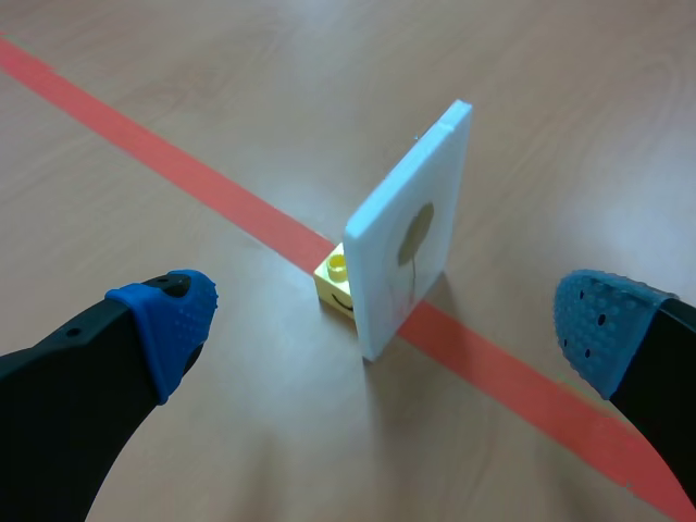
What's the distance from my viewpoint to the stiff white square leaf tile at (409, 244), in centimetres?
The stiff white square leaf tile at (409, 244) lies at roughly 12.8 cm from the camera.
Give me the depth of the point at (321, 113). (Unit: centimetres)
The point at (321, 113) sits 23.8 cm from the camera.
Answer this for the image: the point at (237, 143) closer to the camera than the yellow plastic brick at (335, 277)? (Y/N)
N
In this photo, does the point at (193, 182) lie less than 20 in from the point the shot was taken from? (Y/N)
Y
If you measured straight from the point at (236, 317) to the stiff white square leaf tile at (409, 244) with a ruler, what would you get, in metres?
The estimated distance from the stiff white square leaf tile at (409, 244) to the point at (236, 317) is 0.085 m.
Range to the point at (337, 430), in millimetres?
From the viewpoint of this photo, the point at (337, 430) is 152 mm away.
